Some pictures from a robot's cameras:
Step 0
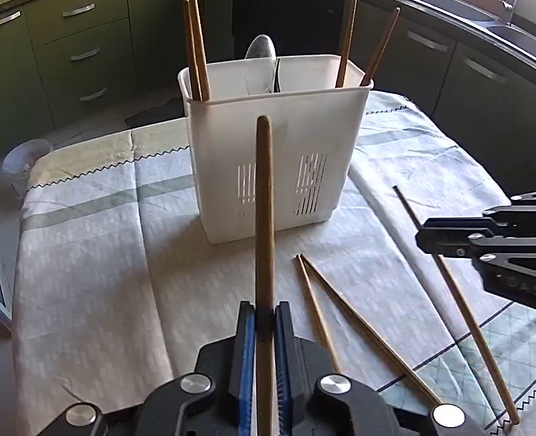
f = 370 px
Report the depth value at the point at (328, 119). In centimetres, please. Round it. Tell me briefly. It's about 27cm away.
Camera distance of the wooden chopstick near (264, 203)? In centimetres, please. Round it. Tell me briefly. That's 14cm.
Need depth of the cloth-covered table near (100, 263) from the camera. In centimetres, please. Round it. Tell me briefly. The cloth-covered table near (100, 263) sits about 33cm away.
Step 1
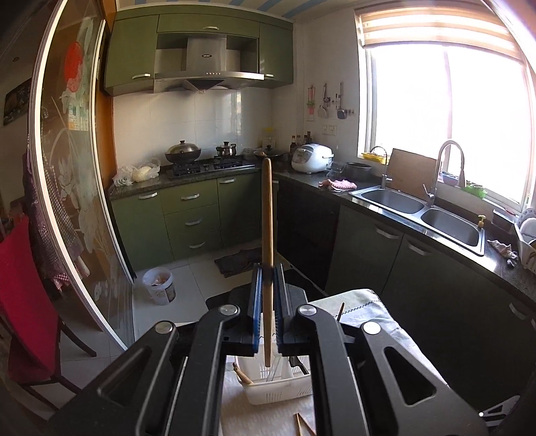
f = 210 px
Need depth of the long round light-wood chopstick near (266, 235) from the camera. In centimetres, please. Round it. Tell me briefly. Roughly 14cm from the viewpoint.
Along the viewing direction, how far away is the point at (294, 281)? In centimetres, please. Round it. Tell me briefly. Roughly 155cm from the viewpoint.
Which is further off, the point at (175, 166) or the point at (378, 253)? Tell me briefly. The point at (175, 166) is the more distant one.
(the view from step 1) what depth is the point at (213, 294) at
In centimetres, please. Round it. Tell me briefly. 147cm.
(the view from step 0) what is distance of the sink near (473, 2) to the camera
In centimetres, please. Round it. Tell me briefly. The camera is 104cm from the sink near (473, 2).
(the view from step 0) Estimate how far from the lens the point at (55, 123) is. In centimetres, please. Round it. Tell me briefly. 152cm.
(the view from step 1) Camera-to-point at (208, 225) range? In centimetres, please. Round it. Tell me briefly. It's roughly 173cm from the lens.
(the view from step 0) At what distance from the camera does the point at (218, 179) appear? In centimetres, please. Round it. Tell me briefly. Its depth is about 29cm.
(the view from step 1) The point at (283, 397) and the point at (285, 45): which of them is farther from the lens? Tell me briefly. The point at (285, 45) is further.
